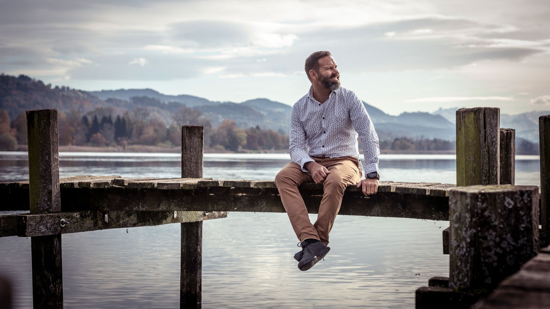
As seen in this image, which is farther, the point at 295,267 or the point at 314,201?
the point at 295,267

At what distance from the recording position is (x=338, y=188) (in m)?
5.61

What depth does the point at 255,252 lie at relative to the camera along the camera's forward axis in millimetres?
17750

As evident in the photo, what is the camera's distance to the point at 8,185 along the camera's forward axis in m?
8.28

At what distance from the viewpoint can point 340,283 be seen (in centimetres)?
1262

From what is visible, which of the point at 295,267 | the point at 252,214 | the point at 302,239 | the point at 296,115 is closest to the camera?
the point at 302,239

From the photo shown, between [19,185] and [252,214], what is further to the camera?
[252,214]

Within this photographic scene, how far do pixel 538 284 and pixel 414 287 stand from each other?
35.1 ft

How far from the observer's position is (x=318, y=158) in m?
6.24

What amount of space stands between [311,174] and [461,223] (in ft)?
9.22

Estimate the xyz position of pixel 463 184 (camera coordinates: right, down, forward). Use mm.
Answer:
(1676, 269, 5633)

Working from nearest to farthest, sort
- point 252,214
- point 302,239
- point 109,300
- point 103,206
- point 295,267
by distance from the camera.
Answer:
point 302,239, point 103,206, point 109,300, point 295,267, point 252,214

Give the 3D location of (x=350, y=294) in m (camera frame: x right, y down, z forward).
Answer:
(1.36, 2.53, 11.46)

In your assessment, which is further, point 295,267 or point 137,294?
point 295,267

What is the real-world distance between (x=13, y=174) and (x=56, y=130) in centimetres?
4254

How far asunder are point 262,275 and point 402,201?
25.7 feet

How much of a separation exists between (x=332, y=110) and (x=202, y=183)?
1762 millimetres

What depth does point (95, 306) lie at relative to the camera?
1067 cm

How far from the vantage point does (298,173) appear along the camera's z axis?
6035 mm

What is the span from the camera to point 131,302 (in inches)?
427

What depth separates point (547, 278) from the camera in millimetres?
2328

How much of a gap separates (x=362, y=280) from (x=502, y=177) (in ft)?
21.5

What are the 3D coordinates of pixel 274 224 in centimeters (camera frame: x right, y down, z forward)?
(-3, 271, 2455)
